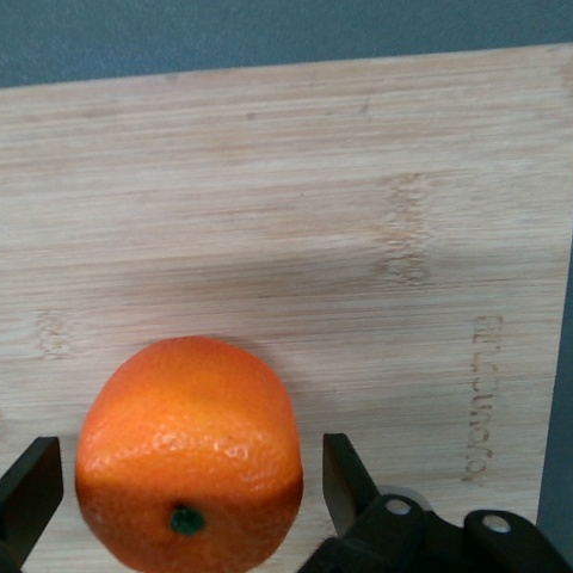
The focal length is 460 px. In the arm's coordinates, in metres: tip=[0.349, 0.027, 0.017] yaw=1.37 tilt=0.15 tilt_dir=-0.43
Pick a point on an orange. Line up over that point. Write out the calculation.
Orange: pixel (189, 462)
Where the gripper would land: (194, 466)
Offset right in the image ≈ 0.004 m
Offset up in the image ≈ 0.030 m
Image right, in the arm's axes = (cos(yaw), sin(yaw)) = (cos(1.37), sin(1.37)) = (0.199, 0.980)
Image up, in the arm's axes = (-sin(yaw), cos(yaw)) = (-0.980, 0.199)
Move = offset right · image right + offset up · image up = 0.004 · (0.199, 0.980) + 0.030 · (-0.980, 0.199) = (-0.029, 0.010) m
Target = tip + move = (0.349, 0.027) + (-0.029, 0.010) = (0.320, 0.037) m
Distance to move = √((-0.029)² + 0.010²) = 0.031 m
Lined up before moving (within 0.02 m)? 0.031 ≥ 0.02, so no
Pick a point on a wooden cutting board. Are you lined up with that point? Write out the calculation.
Wooden cutting board: pixel (358, 221)
Where the gripper would land: (194, 466)
Offset right in the image ≈ 0.055 m
Offset up in the image ≈ 0.085 m
Image right, in the arm's axes = (cos(yaw), sin(yaw)) = (cos(1.37), sin(1.37)) = (0.199, 0.980)
Image up, in the arm's axes = (-sin(yaw), cos(yaw)) = (-0.980, 0.199)
Move = offset right · image right + offset up · image up = 0.055 · (0.199, 0.980) + 0.085 · (-0.980, 0.199) = (-0.072, 0.071) m
Target = tip + move = (0.349, 0.027) + (-0.072, 0.071) = (0.277, 0.098) m
Distance to move = √((-0.072)² + 0.071²) = 0.101 m
Lined up (within 0.02 m)? 0.101 ≥ 0.02, so no
